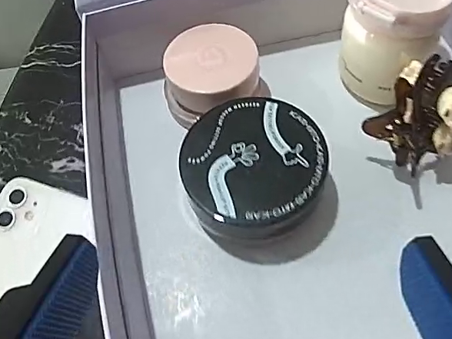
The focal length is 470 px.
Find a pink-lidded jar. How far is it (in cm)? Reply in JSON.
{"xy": [211, 64], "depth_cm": 24.3}
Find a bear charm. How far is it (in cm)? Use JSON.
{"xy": [424, 117], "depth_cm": 21.0}
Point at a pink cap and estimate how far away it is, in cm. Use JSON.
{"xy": [393, 24], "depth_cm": 21.3}
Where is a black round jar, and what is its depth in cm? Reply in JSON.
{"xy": [257, 164], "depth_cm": 20.7}
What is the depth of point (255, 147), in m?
0.212
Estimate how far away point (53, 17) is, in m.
0.331
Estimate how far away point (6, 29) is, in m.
0.671
